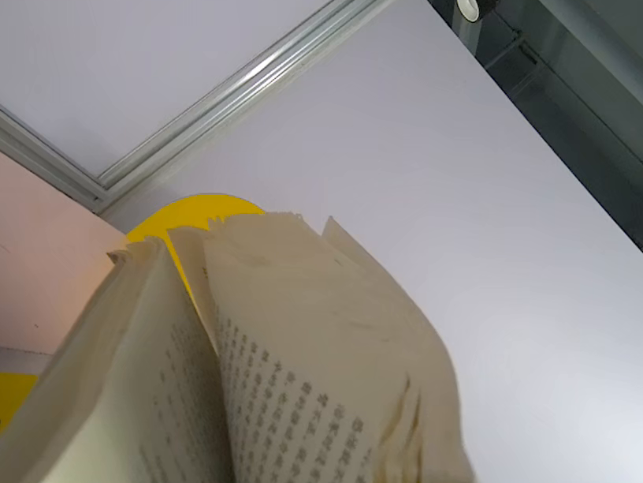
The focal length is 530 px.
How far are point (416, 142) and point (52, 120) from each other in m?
0.457

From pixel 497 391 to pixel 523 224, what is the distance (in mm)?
230

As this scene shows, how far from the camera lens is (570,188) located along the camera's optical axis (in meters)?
0.748

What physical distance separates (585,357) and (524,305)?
0.108 m

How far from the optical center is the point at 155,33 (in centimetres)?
67.6

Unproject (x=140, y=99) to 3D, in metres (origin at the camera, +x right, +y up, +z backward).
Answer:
(-0.218, 0.162, -0.736)

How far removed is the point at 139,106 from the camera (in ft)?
2.438

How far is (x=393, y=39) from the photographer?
84.6 centimetres

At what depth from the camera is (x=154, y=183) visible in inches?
32.38

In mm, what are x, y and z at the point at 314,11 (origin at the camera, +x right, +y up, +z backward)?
(-2, 310, -821)

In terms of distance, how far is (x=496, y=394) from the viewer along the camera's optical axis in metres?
0.682

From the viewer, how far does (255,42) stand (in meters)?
0.792

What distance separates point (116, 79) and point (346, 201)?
31.4cm

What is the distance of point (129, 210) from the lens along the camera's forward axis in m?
0.814

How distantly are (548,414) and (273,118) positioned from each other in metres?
0.563

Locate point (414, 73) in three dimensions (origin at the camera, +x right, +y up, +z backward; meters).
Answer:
(0.150, 0.237, -0.827)

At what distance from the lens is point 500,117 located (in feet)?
2.596

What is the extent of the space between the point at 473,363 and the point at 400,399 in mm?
646
